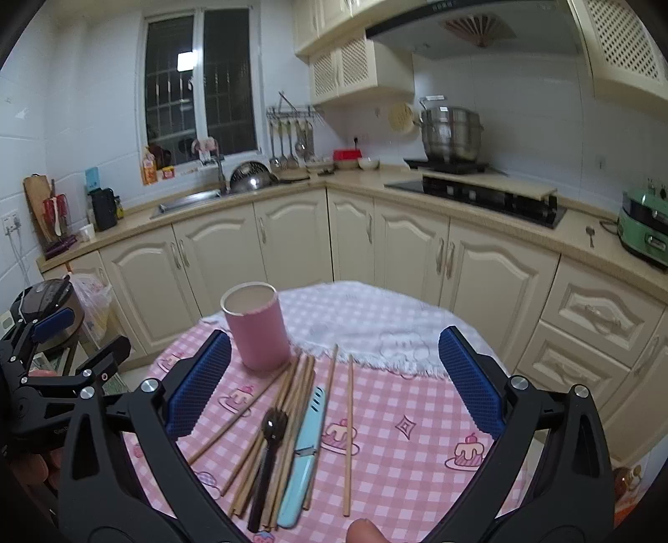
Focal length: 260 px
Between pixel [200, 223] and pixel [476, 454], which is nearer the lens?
pixel [476, 454]

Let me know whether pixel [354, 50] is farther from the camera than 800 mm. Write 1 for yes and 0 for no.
1

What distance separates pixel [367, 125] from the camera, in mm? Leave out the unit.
1763

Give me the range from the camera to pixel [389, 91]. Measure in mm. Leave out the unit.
1300

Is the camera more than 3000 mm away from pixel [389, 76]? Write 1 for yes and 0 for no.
0

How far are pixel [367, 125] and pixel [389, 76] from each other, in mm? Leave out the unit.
588

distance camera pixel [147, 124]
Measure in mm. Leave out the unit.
1224

